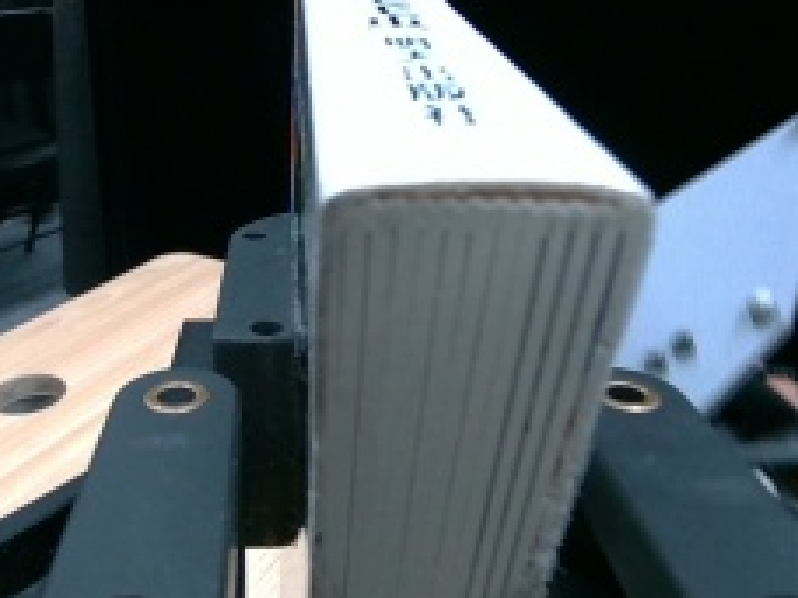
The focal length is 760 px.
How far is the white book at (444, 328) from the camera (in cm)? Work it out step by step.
Actual span ≈ 2.2 cm
Endpoints: (309, 328), (621, 328)
Span in the image = 621 - 309 = 312 px
Depth = focal length * actual span / span in the image = 760 * 2.2 / 312 = 5.4 cm
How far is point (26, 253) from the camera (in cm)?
234.1
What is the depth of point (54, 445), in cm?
44.9
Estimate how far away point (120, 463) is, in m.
0.066
